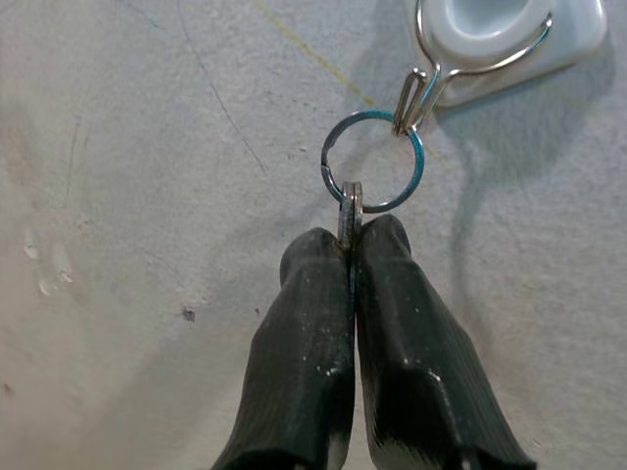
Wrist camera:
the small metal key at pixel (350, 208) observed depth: 12cm
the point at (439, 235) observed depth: 12cm
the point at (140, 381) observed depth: 21cm
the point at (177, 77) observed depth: 16cm
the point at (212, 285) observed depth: 18cm
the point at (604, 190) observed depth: 10cm
